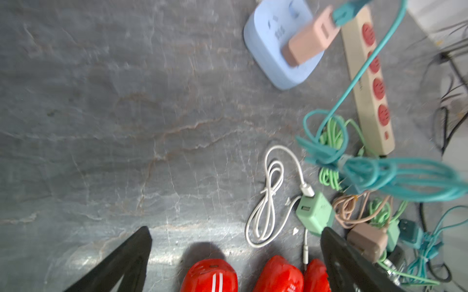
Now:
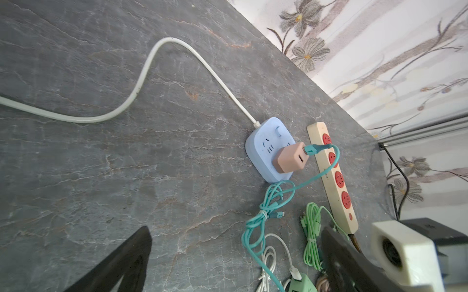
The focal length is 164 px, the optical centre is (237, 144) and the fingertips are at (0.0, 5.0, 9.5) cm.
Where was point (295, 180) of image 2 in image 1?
[316, 88]
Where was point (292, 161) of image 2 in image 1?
[311, 37]
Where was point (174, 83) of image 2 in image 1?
out of view
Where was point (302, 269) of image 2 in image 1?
[316, 187]
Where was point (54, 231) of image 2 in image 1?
out of view
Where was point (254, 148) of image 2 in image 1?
[255, 30]
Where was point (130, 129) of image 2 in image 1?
out of view
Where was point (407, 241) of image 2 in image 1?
out of view
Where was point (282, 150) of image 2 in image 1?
[297, 31]
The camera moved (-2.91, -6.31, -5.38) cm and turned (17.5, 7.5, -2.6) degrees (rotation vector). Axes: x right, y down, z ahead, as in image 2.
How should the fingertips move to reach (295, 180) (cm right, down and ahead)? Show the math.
In image 1: (316, 88)
Lens distortion: small, but non-square pixels can throw off triangulation
Depth ≈ 33.7 cm
Right of the camera ≈ 11.9 cm
Down from the camera ≈ 6.9 cm
From the fingertips = (right, down, depth) - fingertips = (11.9, 6.9, 33.7) - (0.0, 5.0, 9.5) = (11.9, 1.9, 24.2) cm
Between the fingers? no
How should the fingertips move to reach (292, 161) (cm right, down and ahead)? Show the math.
In image 1: (311, 37)
Lens distortion: small, but non-square pixels can throw off triangulation
Depth ≈ 23.8 cm
Right of the camera = (x - centre x) * depth / focal length = (292 - 237) * 23.8 / 164 = 8.0 cm
Down from the camera = (y - centre y) * depth / focal length = (161 - 144) * 23.8 / 164 = 2.5 cm
From the fingertips = (right, down, depth) - fingertips = (8.0, 2.5, 23.8) - (0.0, 5.0, 9.5) = (8.0, -2.5, 14.3) cm
Between the fingers? no
